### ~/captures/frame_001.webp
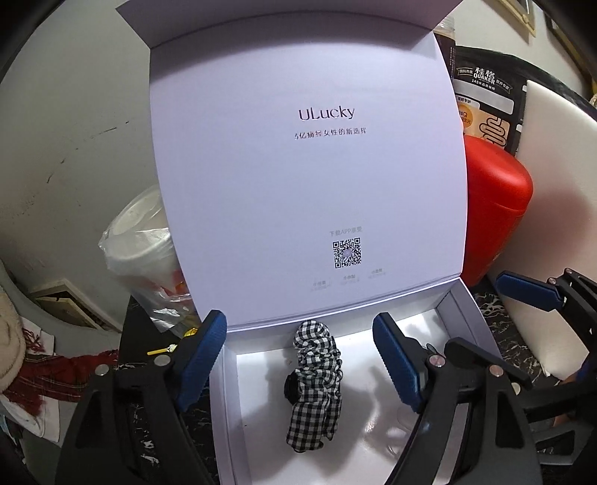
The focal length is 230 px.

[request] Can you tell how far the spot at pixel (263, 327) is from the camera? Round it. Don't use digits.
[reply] Sixteen centimetres
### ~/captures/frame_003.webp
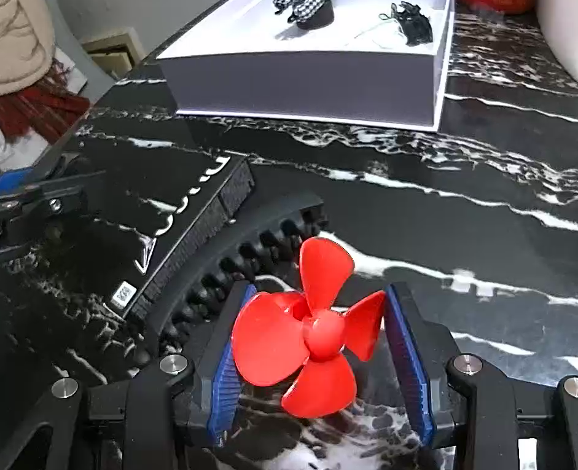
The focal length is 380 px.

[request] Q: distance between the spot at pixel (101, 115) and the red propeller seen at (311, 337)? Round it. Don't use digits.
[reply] Thirty-eight centimetres
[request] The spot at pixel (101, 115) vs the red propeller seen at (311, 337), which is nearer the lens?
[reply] The red propeller seen at (311, 337)
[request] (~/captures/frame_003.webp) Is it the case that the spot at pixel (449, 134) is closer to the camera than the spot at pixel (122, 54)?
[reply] Yes
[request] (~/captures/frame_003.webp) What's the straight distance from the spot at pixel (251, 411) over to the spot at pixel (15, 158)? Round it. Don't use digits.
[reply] Eighty-nine centimetres
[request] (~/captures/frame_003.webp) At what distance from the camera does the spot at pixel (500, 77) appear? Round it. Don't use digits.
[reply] Twenty-five centimetres
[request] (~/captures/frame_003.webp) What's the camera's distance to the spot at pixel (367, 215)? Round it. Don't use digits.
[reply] Twenty-one centimetres
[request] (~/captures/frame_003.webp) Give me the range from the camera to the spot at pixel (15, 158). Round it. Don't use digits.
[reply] Seventy-three centimetres
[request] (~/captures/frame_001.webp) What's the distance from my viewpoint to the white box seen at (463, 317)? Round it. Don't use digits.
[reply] Seventeen centimetres
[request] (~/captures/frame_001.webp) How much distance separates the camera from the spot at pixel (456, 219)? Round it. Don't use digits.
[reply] Fifteen centimetres
